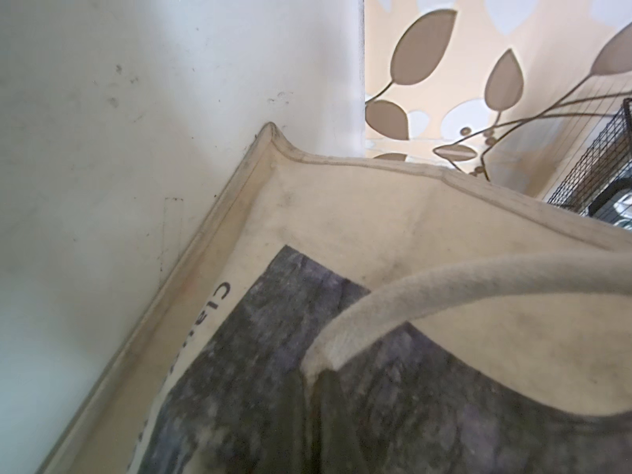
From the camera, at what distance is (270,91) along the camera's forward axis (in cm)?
21.1

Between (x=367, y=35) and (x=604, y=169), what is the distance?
1.253 ft

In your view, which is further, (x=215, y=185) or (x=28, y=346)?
(x=215, y=185)

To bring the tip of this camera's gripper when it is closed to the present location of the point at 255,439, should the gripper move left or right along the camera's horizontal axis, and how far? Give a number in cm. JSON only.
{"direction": "left", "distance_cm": 1.8}

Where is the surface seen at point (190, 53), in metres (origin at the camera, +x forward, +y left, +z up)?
(0.140, 0.067, 0.092)

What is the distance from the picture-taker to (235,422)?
0.073 m

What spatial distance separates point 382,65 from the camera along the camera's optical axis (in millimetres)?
455

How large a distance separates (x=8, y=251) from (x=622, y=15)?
0.580m

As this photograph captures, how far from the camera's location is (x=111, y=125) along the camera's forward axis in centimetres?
11.3

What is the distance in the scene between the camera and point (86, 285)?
11.7 centimetres

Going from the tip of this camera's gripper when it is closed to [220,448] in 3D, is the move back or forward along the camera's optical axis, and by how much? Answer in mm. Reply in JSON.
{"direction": "back", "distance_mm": 32}

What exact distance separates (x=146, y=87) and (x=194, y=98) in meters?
0.028

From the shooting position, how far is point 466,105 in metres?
0.451

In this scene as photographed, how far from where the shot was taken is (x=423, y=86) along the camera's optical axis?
45.5cm

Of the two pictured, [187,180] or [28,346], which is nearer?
[28,346]

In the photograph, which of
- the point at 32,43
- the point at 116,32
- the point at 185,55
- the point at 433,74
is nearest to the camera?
the point at 32,43

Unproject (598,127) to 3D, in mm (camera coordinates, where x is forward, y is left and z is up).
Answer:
(400, -423, 153)

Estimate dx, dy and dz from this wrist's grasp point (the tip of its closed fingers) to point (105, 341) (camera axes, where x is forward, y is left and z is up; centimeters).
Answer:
(3.5, 10.3, 0.3)

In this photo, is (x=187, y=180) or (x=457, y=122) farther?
(x=457, y=122)

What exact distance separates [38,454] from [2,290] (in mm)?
74

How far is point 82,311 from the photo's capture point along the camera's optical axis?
4.61 inches

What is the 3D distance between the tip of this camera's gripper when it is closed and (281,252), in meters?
0.075

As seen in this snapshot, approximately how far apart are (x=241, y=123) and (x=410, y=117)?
0.414m

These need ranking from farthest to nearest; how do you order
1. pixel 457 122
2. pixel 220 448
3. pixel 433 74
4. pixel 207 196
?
pixel 457 122 > pixel 433 74 > pixel 207 196 > pixel 220 448

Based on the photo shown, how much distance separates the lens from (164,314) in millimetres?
157

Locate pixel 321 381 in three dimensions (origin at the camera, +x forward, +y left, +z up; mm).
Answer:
(80, -2, -41)

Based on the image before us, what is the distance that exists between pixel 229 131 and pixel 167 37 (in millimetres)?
58
